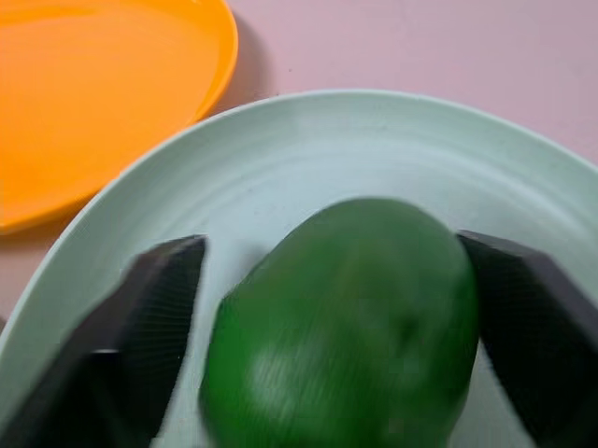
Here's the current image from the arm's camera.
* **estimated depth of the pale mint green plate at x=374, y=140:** 14.7 centimetres.
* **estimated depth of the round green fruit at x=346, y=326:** 6.6 centimetres.
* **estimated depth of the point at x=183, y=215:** 12.5 centimetres.
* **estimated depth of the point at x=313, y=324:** 6.6 centimetres.
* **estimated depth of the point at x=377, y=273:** 7.3 centimetres.
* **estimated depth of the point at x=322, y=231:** 8.4 centimetres.
